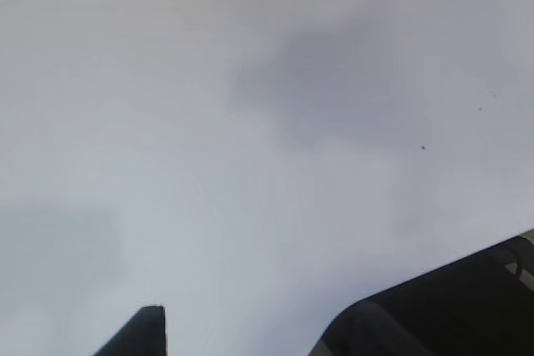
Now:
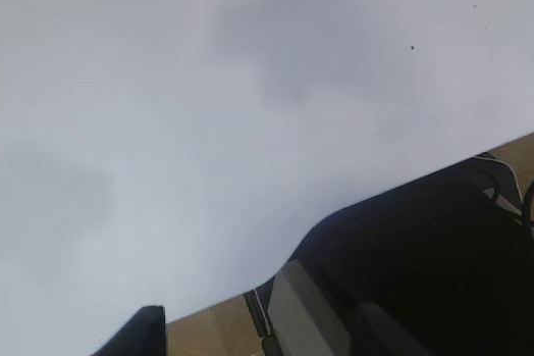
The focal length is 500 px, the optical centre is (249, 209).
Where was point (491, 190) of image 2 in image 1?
[514, 265]
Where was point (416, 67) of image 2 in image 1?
[426, 164]
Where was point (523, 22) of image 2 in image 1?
[525, 122]
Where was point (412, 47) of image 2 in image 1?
[421, 146]
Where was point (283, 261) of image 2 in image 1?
[308, 351]
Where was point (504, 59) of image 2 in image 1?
[510, 155]
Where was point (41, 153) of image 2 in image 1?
[79, 250]
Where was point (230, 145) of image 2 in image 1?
[254, 239]
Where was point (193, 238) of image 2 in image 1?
[219, 328]
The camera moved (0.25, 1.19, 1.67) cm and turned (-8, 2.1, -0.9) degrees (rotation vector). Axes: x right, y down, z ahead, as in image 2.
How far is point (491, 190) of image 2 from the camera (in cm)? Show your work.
In image 1: (514, 265)
Lens distortion: small
Without the rotation = (514, 265) rotated by (8, -2.1, 0.9) degrees = (489, 198)
Disparity in y = 198 - 190 = 8 px, too small to triangulate
Estimated depth ≈ 90.8 cm
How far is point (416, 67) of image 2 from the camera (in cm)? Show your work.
In image 1: (426, 164)
Lens distortion: small
Without the rotation = (426, 164) rotated by (8, -2.1, 0.9) degrees = (411, 96)
Disparity in y = 96 - 67 = 29 px
Pixels from centre = 96 - 209 = -113 px
Depth = (focal length × move down - pixels from centre × move ahead) / disparity = (500 × 1.19 - (-113) × 1.67) / 29 = (595 - (-188.71)) / 29 = 783.71 / 29 = 27.0 cm
